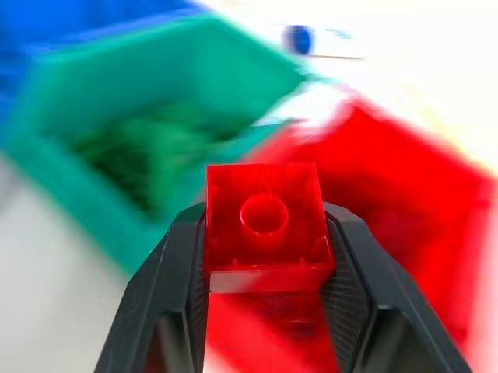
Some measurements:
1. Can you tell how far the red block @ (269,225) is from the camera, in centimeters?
8.4cm
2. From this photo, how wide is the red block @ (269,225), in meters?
0.030m
